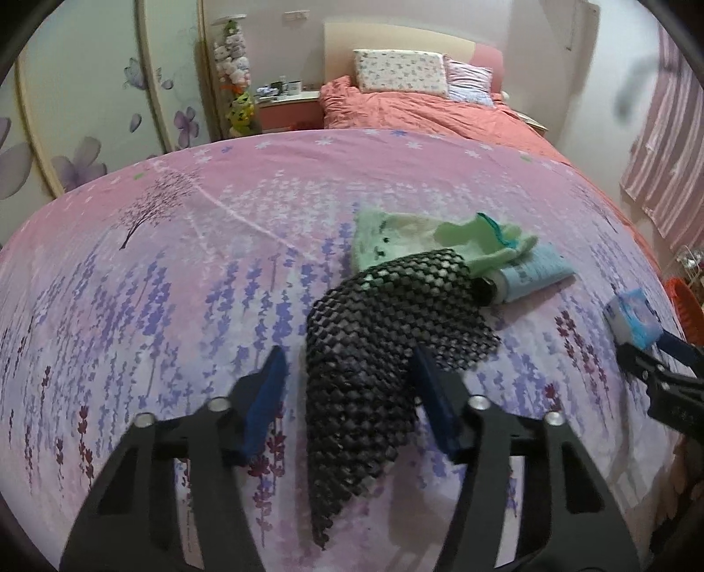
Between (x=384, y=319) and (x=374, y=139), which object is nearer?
(x=384, y=319)

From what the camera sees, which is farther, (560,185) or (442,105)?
(442,105)

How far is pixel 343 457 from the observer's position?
8.3 cm

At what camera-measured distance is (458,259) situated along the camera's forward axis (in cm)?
14.1

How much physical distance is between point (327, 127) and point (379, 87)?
2.311ft

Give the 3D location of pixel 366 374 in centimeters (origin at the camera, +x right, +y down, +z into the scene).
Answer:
(0.6, 3.3, 10.1)

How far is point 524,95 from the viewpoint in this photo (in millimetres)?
1707

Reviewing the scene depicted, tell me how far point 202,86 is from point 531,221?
2.191 m

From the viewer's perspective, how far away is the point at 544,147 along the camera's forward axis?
3.786 feet

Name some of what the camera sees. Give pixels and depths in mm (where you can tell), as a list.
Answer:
- green cloth (423, 238): 177 mm
- black mesh (374, 352)
- pink flowered bedcover (176, 273): 159 mm
- tube (533, 273): 142 mm

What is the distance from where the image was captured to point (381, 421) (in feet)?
0.302

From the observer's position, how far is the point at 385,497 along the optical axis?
88 millimetres

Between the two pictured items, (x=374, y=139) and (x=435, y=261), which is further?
(x=374, y=139)

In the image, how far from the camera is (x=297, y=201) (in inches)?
8.20

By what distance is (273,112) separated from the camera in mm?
1503

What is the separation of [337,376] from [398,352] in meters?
0.030

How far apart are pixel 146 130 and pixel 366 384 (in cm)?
150.6

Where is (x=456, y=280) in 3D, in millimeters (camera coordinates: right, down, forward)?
(56, -4, 136)
